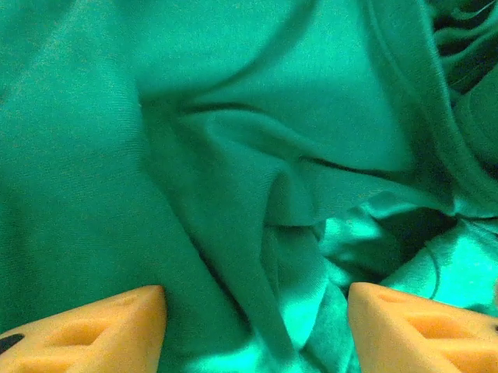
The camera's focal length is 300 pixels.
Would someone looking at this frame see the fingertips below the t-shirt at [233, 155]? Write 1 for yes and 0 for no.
1.

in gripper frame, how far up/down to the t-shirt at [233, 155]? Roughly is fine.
Up: 0.04 meters.

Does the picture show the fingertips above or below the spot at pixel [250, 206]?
Below.

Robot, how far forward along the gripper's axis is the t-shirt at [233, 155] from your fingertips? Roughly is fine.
0.03 meters.

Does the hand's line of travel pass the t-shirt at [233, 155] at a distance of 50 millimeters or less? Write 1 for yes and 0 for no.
1

